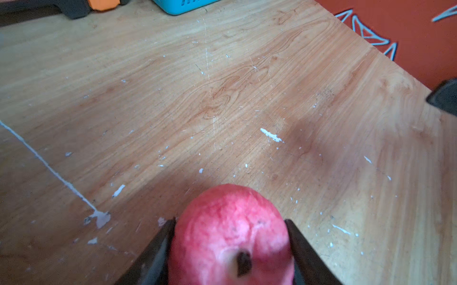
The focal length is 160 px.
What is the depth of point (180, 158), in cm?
15.5
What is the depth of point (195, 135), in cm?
16.8
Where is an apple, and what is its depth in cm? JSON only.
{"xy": [230, 245], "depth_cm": 6.9}
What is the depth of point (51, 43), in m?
0.171
